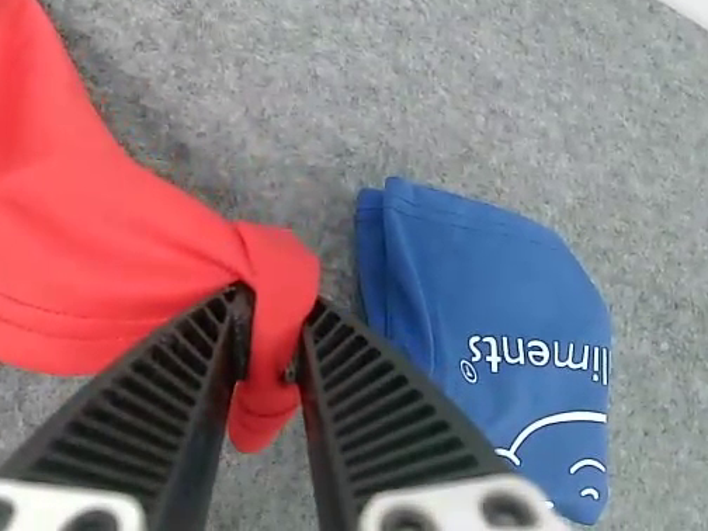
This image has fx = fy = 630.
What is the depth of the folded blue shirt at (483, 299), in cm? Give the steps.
Real size ≈ 17.6 cm
Opposite edges: (371, 188), (607, 422)
Size in the image = √((607 − 371)² + (422 − 188)²) = 332 px
Depth = focal length × real size ÷ size in the image = 630 × 17.6 ÷ 332 = 33.4 cm
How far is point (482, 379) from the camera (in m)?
0.33
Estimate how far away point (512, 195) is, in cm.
40.6
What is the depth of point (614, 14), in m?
0.49
